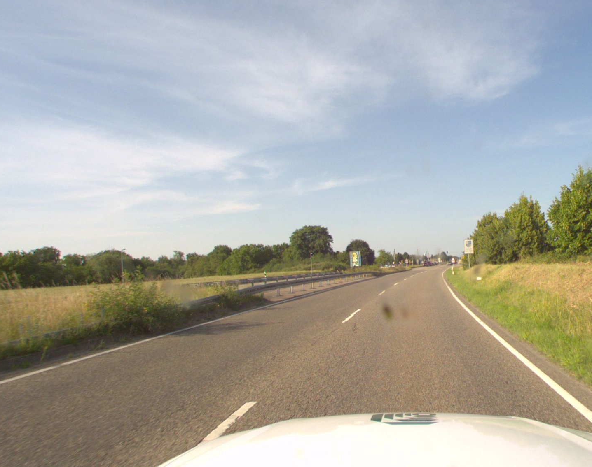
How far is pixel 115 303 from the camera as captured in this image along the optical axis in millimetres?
9562

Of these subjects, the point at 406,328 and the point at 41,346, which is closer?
the point at 41,346

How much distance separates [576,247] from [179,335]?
1569 centimetres

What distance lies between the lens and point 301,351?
7040 millimetres

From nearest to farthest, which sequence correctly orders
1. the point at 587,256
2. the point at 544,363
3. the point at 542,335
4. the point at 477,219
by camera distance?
1. the point at 544,363
2. the point at 542,335
3. the point at 587,256
4. the point at 477,219

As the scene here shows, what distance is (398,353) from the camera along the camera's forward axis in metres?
6.39

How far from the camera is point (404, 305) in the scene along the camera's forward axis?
13.5 meters

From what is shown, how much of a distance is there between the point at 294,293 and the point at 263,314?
30.7 ft

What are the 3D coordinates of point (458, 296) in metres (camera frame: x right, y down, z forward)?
(7.29, 2.74, 16.62)

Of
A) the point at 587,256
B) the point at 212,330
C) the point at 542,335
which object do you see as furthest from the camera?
the point at 587,256

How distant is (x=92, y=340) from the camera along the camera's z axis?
8.81 metres

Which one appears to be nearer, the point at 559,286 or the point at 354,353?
the point at 354,353

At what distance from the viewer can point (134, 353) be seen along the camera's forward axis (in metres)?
7.90

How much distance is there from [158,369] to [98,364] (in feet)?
3.69

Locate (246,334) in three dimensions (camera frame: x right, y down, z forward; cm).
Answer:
(-97, 220, 917)

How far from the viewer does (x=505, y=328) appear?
8044mm

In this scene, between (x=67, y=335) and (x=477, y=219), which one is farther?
(x=477, y=219)

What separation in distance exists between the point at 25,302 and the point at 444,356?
8340mm

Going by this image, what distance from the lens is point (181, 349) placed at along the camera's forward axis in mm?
7877

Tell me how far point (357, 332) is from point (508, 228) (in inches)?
1074

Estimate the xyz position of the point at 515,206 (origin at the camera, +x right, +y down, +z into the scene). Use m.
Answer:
(18.69, -2.45, 30.91)

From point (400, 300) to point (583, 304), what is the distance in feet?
28.4

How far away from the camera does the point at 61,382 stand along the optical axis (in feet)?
20.3
